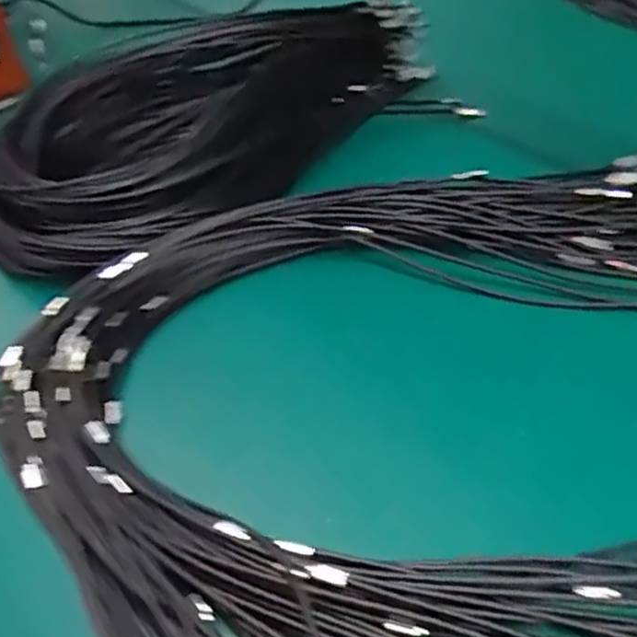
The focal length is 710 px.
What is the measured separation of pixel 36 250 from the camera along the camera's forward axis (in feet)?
1.841

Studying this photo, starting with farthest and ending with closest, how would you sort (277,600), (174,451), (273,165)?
(273,165) → (174,451) → (277,600)

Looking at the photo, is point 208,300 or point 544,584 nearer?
point 544,584

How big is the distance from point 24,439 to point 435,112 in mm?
482

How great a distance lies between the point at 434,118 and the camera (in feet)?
2.284

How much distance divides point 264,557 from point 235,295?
23.6 centimetres

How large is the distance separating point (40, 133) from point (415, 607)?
50.1 cm

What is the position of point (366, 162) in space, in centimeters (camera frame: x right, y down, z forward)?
(4.6, -14.9, 68.1)

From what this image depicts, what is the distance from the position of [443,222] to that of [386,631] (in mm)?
314

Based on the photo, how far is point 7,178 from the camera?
59.6cm

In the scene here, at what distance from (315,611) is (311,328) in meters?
0.238

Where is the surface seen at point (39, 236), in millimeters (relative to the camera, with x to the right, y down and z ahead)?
(-219, -65, 557)

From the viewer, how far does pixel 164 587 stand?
1.170 ft

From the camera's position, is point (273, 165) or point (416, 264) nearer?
point (416, 264)

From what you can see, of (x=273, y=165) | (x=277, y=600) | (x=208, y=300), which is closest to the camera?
(x=277, y=600)

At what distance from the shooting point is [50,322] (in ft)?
1.642

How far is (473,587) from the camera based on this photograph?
34.1 cm

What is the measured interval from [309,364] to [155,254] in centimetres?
14.7

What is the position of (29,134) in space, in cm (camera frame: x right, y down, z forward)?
(-24.5, -15.6, 60.4)

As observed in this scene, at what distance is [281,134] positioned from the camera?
0.637m

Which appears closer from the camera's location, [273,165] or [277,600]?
[277,600]

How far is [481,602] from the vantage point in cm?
33.7

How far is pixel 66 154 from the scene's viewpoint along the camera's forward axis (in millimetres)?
631
